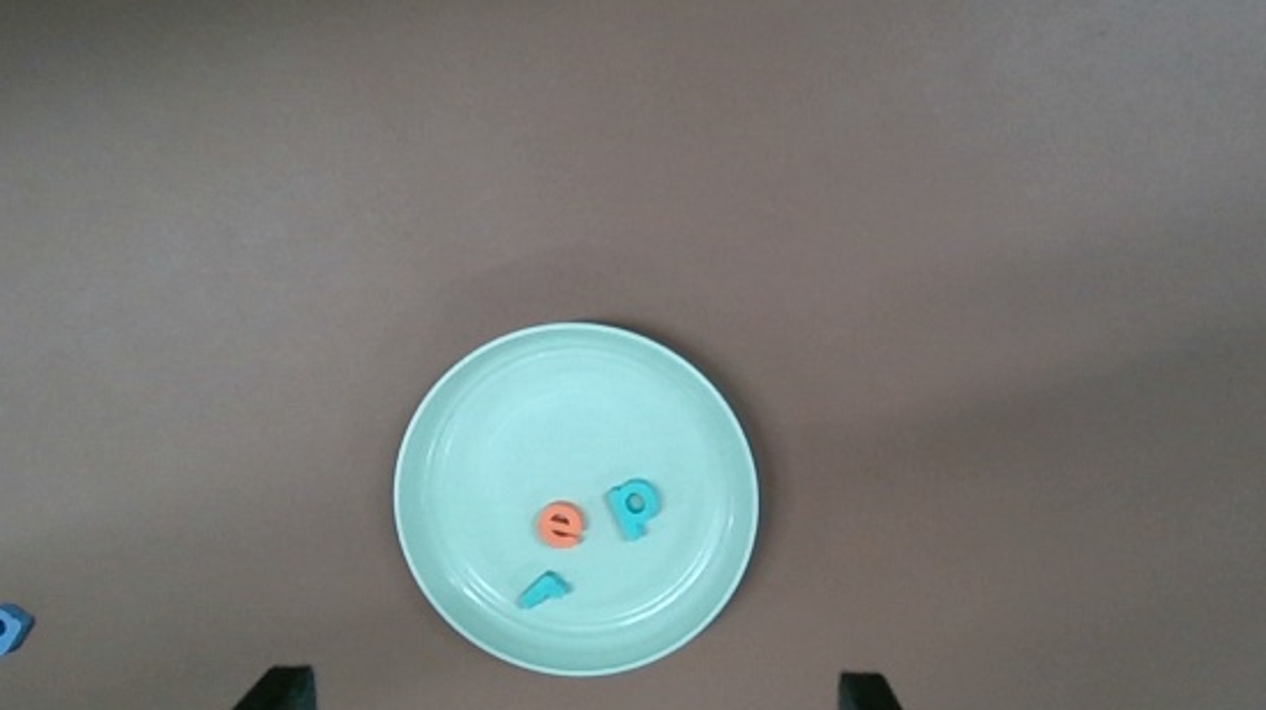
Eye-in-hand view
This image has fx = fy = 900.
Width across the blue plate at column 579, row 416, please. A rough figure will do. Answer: 20 cm
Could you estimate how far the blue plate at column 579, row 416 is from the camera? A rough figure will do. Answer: 50 cm
